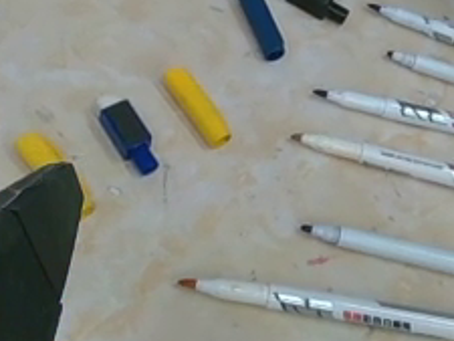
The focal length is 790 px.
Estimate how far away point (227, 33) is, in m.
0.399
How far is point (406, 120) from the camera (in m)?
0.394
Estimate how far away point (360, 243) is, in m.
0.345
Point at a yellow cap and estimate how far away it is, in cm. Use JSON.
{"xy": [196, 103], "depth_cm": 35.9}
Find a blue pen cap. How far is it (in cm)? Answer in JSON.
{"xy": [253, 5], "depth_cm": 40.2}
